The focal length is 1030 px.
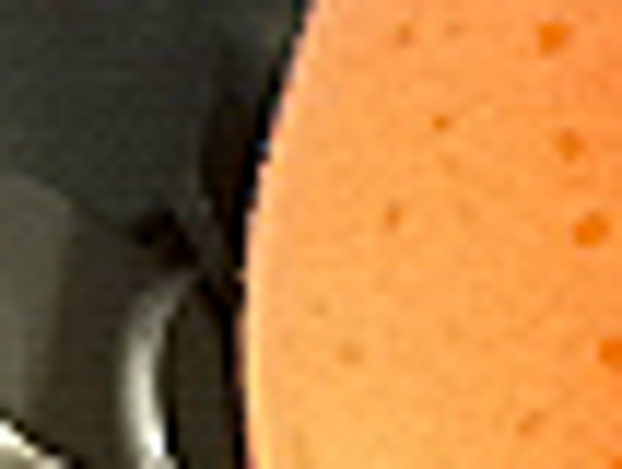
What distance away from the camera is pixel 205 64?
344 millimetres

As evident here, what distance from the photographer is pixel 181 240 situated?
30.0 cm

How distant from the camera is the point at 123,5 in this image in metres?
0.362

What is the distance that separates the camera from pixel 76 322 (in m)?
0.263

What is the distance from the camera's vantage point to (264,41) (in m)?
0.307

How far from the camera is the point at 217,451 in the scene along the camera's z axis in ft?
0.864

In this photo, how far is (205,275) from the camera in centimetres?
28.8

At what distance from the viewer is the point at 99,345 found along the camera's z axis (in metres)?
0.265
